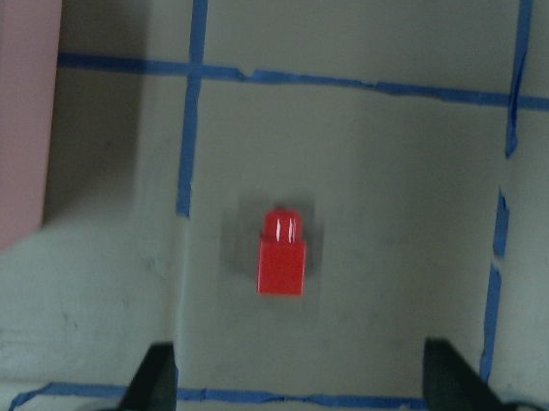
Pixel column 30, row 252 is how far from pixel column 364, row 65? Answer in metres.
0.274
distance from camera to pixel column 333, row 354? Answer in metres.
0.345
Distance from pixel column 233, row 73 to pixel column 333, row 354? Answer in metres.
0.221
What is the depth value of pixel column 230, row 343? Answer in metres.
0.337
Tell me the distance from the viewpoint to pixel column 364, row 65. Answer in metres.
0.324
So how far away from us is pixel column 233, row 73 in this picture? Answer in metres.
0.317
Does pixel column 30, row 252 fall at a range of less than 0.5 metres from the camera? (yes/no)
yes
